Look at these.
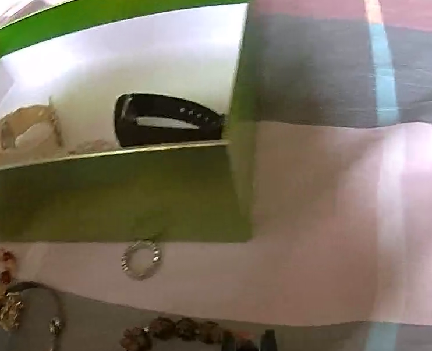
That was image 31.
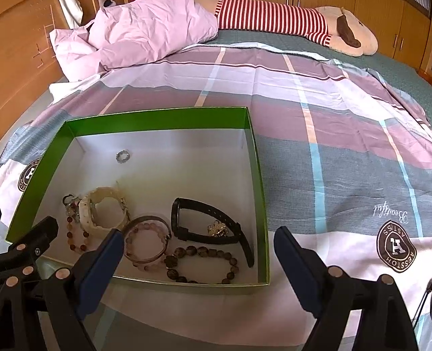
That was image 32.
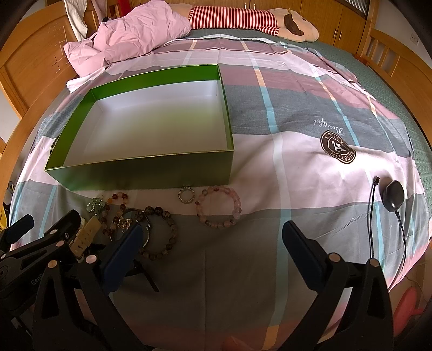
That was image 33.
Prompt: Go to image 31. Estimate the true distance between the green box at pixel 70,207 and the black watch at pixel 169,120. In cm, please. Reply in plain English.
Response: They're about 8.8 cm apart.

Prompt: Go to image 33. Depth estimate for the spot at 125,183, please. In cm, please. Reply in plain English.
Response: Somewhere near 19.9 cm.

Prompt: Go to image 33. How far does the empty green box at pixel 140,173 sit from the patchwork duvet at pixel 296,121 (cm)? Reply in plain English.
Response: Best guess: 27.3 cm.

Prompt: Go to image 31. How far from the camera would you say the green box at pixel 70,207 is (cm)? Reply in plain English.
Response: Approximately 17.2 cm.

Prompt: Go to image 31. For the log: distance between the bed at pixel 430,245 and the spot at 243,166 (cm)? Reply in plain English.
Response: roughly 10.5 cm

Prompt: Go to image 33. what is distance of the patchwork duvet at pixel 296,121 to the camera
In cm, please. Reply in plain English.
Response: 26.9 cm.

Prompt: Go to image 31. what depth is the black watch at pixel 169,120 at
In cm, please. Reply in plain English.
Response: About 23.0 cm.

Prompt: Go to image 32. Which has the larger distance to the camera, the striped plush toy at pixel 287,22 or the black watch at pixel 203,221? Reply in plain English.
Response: The striped plush toy is the farther one.

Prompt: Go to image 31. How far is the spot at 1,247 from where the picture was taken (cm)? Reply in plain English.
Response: 21.5 cm from the camera.

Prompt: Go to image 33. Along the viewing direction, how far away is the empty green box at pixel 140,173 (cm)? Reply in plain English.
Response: The empty green box at pixel 140,173 sits about 17.8 cm away.

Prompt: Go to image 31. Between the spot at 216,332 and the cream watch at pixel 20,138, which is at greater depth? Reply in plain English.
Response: The cream watch at pixel 20,138 lies farther out.

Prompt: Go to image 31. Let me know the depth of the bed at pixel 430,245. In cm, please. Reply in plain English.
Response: It's about 15.9 cm away.

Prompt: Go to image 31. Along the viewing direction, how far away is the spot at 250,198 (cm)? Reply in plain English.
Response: It's about 18.6 cm away.

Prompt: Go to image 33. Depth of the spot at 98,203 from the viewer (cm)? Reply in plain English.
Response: The depth is 19.6 cm.

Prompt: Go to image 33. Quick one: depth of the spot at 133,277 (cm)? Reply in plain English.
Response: Maybe 15.8 cm.

